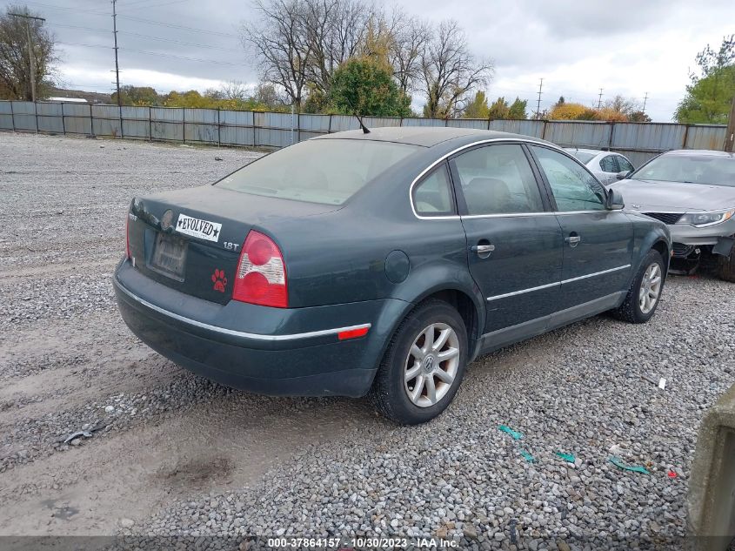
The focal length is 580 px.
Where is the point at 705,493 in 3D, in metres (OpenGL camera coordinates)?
(1.28, -0.82, -2.18)

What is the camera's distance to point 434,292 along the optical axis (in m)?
3.16

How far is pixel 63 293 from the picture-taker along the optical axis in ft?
17.8

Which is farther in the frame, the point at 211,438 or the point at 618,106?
the point at 618,106

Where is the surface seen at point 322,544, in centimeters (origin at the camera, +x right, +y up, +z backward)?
(-19, -112, -240)

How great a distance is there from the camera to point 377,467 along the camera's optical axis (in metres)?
2.95

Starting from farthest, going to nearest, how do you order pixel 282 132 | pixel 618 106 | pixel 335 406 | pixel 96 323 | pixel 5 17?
pixel 618 106 > pixel 5 17 > pixel 282 132 > pixel 96 323 > pixel 335 406

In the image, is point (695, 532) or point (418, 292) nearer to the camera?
point (695, 532)

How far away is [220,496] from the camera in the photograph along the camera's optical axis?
8.77 feet

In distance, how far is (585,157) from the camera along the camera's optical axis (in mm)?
12250

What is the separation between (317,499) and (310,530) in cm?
21

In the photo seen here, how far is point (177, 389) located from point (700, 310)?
5244 millimetres

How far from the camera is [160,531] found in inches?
95.5

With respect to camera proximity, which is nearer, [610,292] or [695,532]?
[695,532]

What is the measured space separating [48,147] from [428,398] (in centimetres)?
2831

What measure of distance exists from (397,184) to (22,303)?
12.4 ft

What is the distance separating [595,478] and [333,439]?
4.53ft

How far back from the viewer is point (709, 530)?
2.19m

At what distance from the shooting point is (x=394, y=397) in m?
3.12

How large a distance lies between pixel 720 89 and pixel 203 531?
37799 mm

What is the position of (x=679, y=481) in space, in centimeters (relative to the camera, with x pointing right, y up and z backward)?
(158, -105, -292)

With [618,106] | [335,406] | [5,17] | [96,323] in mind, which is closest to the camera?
[335,406]

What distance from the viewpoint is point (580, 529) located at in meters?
2.56
